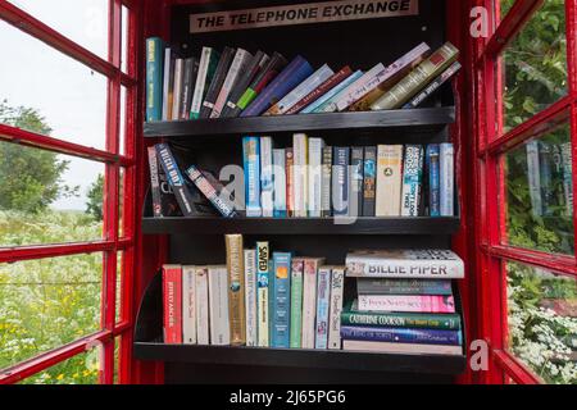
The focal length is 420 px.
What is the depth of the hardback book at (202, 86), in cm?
146.1
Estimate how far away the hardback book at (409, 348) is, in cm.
127.1
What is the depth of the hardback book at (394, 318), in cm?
127.9
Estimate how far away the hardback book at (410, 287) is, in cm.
130.0
